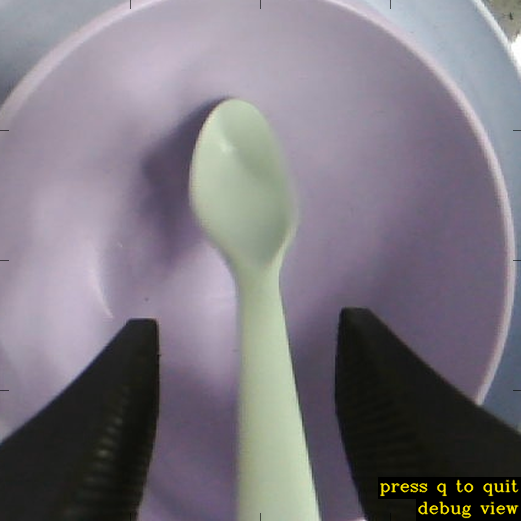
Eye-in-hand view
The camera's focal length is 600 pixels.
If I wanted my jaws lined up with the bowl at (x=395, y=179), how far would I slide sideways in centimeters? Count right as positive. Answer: 4.2
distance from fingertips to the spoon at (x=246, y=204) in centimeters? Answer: 4.8
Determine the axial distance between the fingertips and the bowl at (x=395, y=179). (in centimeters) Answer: 5.5
